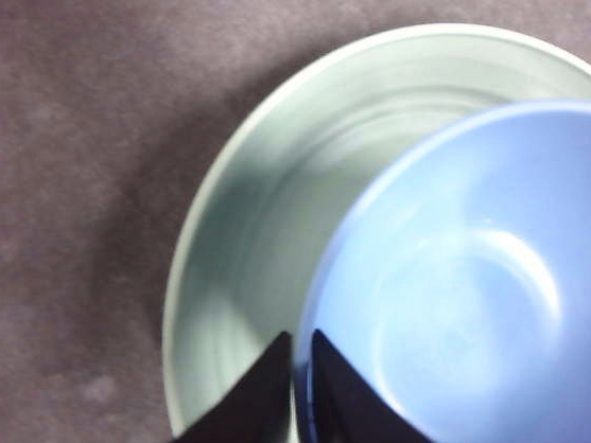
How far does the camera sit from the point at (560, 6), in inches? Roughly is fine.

Close to 8 inches.

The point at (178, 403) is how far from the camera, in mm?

It's 138 millimeters away.

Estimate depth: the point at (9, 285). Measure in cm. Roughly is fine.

Its depth is about 15 centimeters.

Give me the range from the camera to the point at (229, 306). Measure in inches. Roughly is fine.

Close to 6 inches.

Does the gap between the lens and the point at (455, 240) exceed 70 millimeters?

yes

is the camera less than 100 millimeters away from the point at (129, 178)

no

